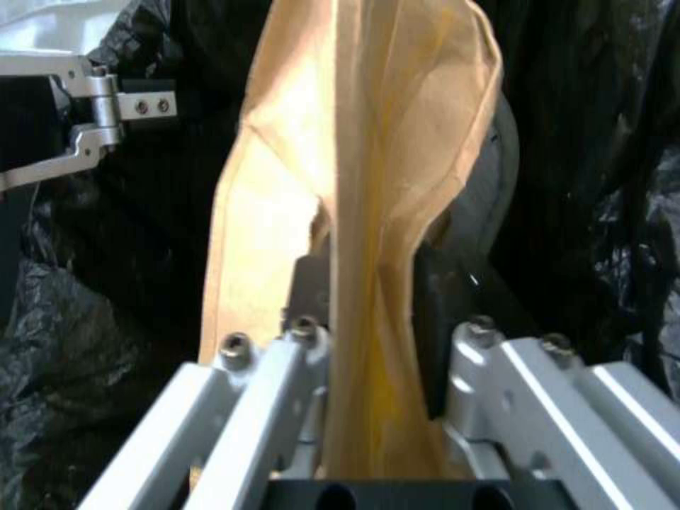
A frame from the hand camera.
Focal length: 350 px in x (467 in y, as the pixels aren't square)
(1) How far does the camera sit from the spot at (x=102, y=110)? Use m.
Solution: around 0.197 metres
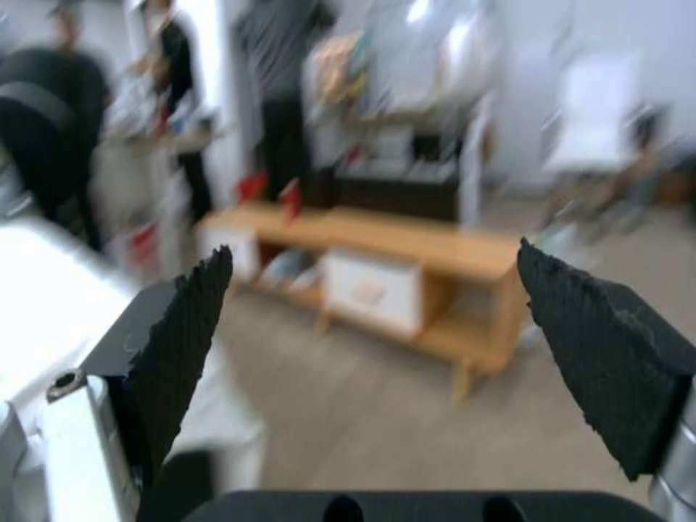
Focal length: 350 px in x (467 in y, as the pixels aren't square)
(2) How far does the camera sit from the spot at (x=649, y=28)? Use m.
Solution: around 2.891 metres
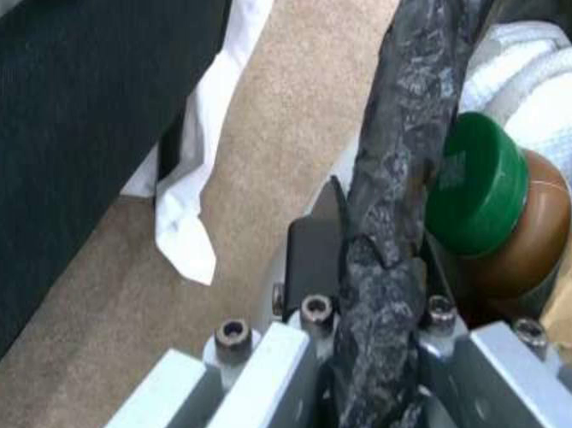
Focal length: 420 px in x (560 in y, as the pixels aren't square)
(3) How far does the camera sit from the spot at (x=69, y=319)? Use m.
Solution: around 0.428 metres
